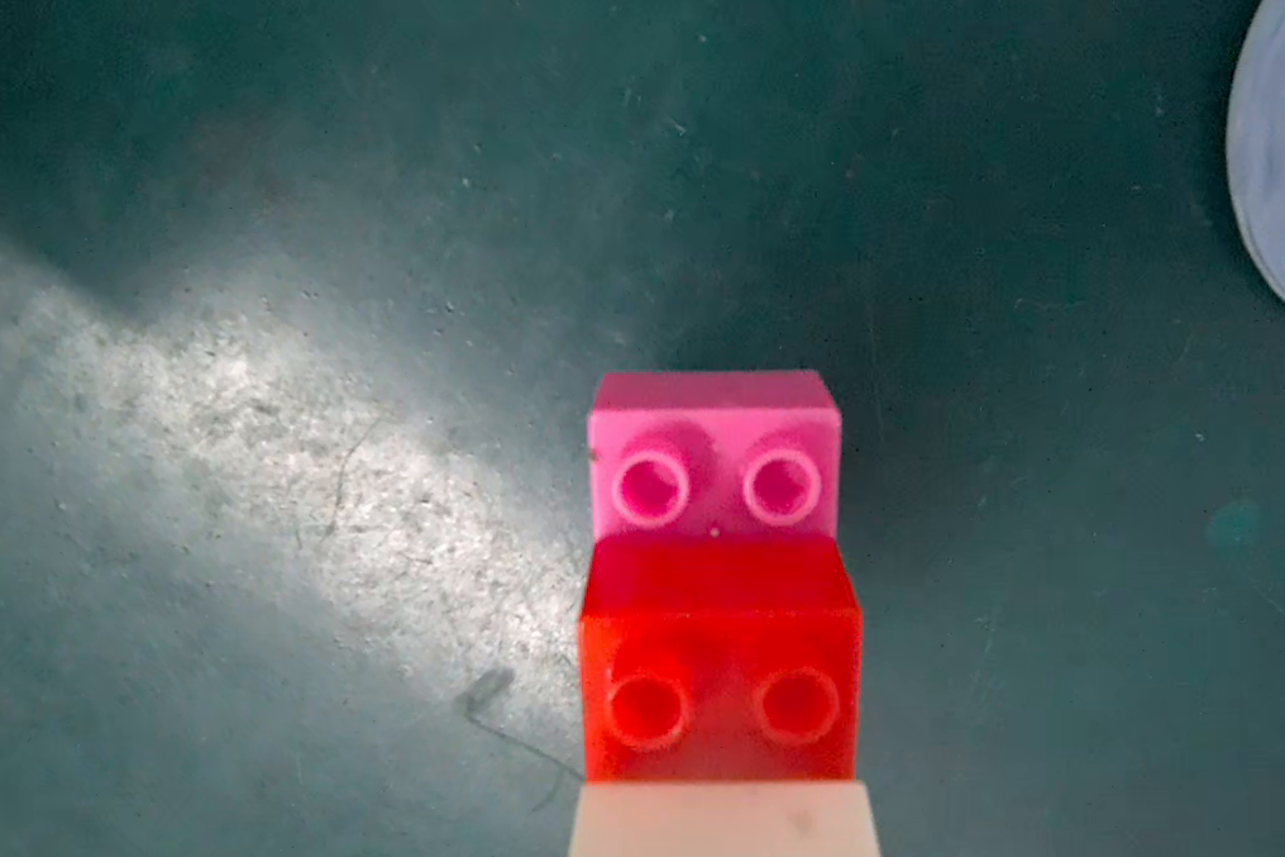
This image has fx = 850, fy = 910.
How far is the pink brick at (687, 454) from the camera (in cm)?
10.9
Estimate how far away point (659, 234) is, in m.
0.195
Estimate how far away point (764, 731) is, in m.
0.100
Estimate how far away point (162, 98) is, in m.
0.182
